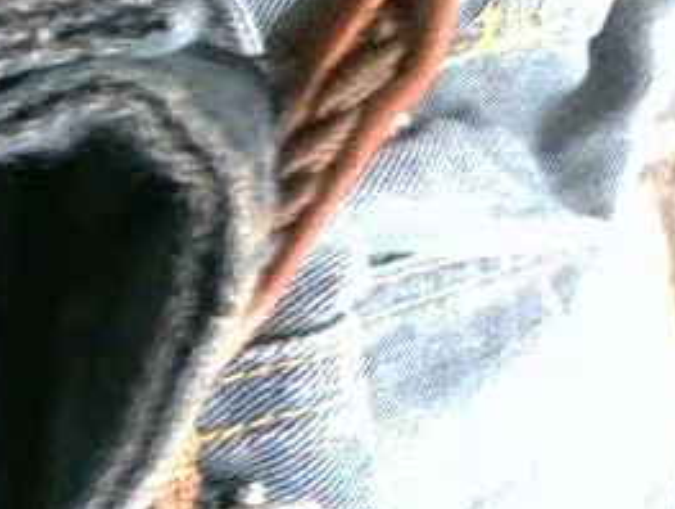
- further back: pixel x=98, y=114 or pixel x=586, y=155: pixel x=586, y=155
- pixel x=640, y=8 to pixel x=155, y=384 depth separation (centimetres): 19.3
- pixel x=630, y=152 depth value (centimetres): 25.4
- pixel x=183, y=361 range from camera (centimetres): 6.6
